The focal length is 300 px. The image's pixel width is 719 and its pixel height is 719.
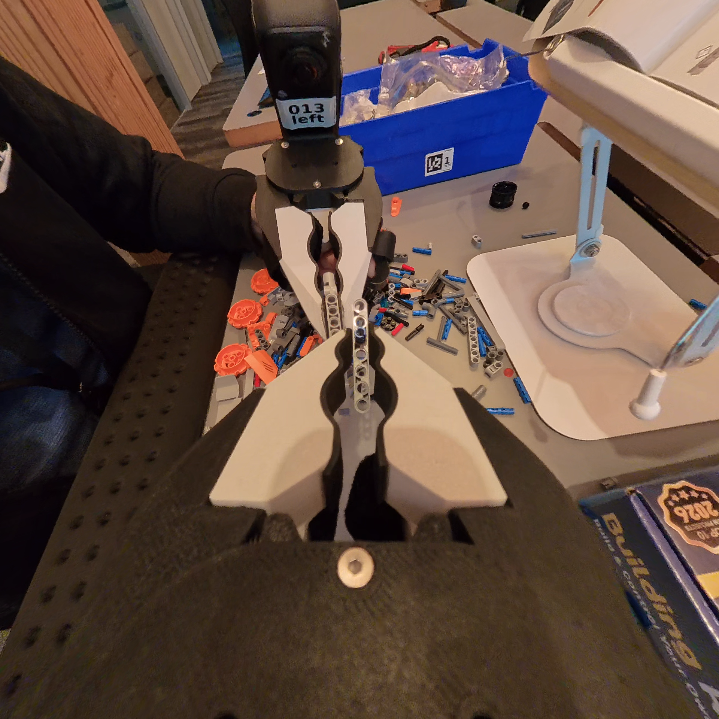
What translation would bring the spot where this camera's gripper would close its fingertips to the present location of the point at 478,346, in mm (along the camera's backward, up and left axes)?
(-126, -3, -109)

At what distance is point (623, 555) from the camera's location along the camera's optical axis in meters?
0.17

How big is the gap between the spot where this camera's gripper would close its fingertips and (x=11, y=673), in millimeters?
294

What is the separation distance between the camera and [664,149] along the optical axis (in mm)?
142

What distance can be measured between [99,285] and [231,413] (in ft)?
1.06

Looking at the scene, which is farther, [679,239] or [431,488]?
[679,239]

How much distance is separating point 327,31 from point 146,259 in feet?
2.23

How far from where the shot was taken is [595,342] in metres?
0.26

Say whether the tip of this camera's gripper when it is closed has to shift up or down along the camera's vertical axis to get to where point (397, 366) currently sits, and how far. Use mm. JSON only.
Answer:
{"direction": "down", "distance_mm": 17}

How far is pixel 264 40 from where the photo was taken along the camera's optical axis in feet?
0.50

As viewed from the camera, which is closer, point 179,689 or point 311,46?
point 179,689

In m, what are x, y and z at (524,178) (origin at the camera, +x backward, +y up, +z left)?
(-0.433, 0.260, -0.237)

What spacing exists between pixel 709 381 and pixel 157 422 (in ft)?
1.49

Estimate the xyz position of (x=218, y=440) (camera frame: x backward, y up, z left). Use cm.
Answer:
(-7.6, -2.0, 3.6)

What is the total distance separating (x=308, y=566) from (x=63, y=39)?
771 mm

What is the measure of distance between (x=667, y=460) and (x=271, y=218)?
1.072ft

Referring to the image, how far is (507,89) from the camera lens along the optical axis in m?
0.37

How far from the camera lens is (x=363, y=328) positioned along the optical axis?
143 mm

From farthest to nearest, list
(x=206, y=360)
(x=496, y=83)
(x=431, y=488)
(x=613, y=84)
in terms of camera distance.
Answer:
(x=496, y=83), (x=206, y=360), (x=613, y=84), (x=431, y=488)

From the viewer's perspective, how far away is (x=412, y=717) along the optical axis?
3.6cm

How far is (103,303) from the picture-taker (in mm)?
301

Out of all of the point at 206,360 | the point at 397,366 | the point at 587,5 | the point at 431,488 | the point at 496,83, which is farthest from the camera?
the point at 496,83

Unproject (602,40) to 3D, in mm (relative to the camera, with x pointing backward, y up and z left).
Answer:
(-173, 183, -139)

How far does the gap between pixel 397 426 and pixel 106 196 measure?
16.93 inches

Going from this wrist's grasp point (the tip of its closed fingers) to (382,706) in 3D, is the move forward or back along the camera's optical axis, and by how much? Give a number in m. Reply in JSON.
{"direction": "back", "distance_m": 0.115}

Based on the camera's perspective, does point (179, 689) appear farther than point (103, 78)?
No

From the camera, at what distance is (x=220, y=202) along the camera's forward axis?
347mm
